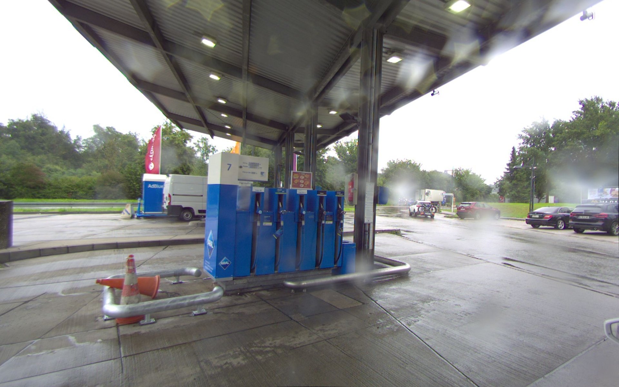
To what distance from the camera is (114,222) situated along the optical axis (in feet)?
49.5

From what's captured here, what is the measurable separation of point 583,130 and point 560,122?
2.67 meters

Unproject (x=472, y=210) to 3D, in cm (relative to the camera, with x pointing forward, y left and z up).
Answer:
(2968, -1502, -130)

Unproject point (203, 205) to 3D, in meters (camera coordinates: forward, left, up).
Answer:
(5.04, 1.73, -0.16)

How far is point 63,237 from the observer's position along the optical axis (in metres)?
8.69

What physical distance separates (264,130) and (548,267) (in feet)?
55.8

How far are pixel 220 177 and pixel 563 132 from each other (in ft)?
179

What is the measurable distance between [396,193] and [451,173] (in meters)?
14.6

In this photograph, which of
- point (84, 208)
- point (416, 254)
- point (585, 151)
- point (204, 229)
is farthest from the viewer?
point (585, 151)

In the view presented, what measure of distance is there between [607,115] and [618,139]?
4577 mm

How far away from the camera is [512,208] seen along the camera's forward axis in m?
38.0

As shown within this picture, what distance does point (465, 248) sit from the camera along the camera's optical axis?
9.35 meters

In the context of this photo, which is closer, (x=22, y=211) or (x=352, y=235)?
(x=352, y=235)

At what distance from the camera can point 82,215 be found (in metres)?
17.5

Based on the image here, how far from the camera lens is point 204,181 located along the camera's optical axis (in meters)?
4.99

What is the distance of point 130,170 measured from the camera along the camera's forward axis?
39997 millimetres

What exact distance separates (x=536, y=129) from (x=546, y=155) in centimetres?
460

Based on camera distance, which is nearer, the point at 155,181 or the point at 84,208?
the point at 155,181

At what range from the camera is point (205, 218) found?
488 centimetres

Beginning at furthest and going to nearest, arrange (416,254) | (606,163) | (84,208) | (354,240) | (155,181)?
(606,163) > (84,208) > (155,181) > (416,254) > (354,240)

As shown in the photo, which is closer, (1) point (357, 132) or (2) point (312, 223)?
(2) point (312, 223)

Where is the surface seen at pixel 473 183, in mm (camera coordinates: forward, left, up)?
(78145, -39720, 2804)

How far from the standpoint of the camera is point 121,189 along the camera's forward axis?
40.2 meters
